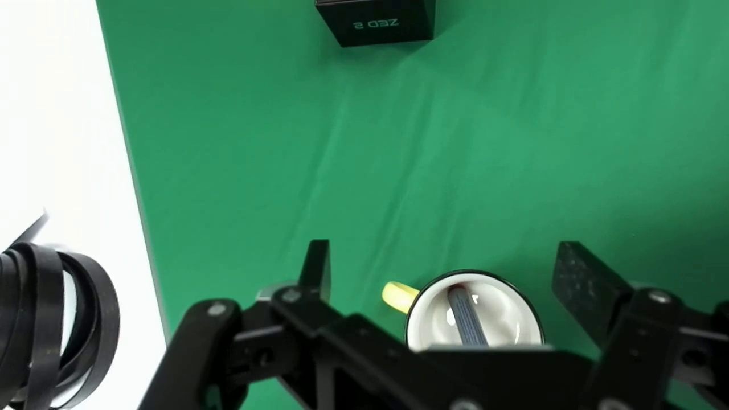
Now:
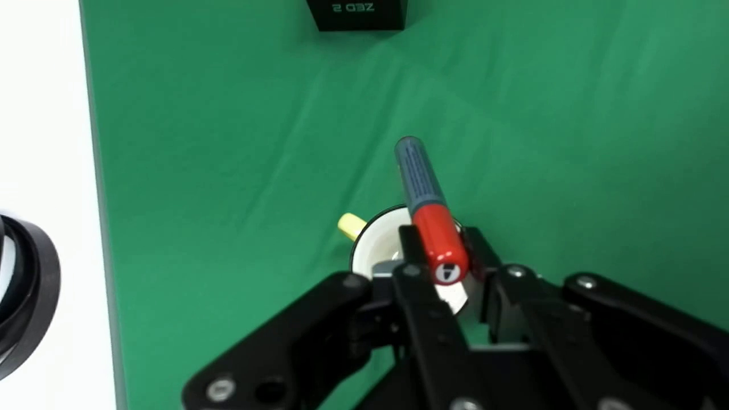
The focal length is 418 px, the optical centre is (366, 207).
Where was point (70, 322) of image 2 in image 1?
[132, 352]
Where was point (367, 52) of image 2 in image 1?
[394, 67]
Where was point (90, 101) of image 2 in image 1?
[124, 133]
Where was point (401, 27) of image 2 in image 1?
[429, 37]
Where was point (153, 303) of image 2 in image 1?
hidden
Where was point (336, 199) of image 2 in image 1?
[371, 231]
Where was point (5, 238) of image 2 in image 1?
[64, 273]
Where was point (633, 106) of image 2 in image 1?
[700, 117]
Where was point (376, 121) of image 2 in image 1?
[408, 146]
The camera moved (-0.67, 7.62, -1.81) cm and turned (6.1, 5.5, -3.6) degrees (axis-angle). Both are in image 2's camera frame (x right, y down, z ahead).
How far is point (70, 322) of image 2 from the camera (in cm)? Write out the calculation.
Same point in image 1: (132, 352)
Lens distortion: small
With the camera's turn undone = (132, 352) rotated by (-6.1, -5.5, 3.6) degrees = (53, 397)
Shift in y = 397 - 322 = 75 px
Pixels from centre = 397 - 207 = 190 px
Depth = (focal length × move down - pixels from centre × move ahead) / shift = (418 × 7.62 - 190 × (-1.81)) / 75 = (3185.16 - (-343.9)) / 75 = 3529.06 / 75 = 47.1 cm
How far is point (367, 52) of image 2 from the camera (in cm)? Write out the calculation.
Same point in image 1: (394, 67)
Lens distortion: small
With the camera's turn undone = (394, 67) rotated by (-6.1, -5.5, 3.6) degrees = (361, 116)
Shift in y = 116 - 52 = 64 px
Pixels from centre = 116 - 207 = -91 px
Depth = (focal length × move down - pixels from centre × move ahead) / shift = (418 × 7.62 - (-91) × (-1.81)) / 64 = (3185.16 - 164.71) / 64 = 3020.45 / 64 = 47.2 cm
